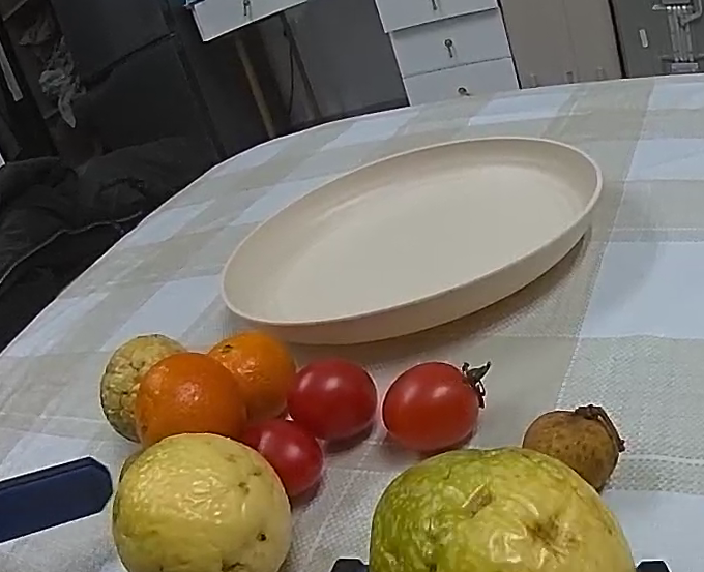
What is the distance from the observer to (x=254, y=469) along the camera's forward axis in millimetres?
167

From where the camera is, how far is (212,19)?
6.946 ft

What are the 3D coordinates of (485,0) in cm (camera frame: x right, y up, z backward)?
(33.8, 85.9, -172.3)

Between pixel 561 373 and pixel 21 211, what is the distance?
90.5cm

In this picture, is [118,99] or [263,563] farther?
[118,99]

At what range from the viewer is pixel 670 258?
25.1 cm

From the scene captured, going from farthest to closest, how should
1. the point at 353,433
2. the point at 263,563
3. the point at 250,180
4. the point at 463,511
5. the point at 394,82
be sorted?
the point at 394,82 → the point at 250,180 → the point at 353,433 → the point at 263,563 → the point at 463,511

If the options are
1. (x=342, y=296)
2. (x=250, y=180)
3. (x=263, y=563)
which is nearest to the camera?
(x=263, y=563)

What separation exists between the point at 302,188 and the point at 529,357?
32.8 centimetres

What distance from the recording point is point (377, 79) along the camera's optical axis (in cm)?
254.1

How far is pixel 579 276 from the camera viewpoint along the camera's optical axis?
261mm

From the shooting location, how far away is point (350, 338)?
0.255 m

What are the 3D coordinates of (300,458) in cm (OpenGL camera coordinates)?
(-1.7, -5.3, -19.5)

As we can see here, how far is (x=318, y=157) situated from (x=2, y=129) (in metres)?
3.326

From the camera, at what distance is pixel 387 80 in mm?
2522

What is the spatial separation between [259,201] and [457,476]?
1.481 feet

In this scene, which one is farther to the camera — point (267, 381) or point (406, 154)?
point (406, 154)

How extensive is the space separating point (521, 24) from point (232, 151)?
3.978 feet

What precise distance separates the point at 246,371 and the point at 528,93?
44.5 cm

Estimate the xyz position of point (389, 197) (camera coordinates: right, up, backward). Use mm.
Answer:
(22, 57, -402)

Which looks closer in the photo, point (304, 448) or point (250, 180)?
point (304, 448)

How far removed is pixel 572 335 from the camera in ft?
0.742

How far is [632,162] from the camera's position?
355 mm
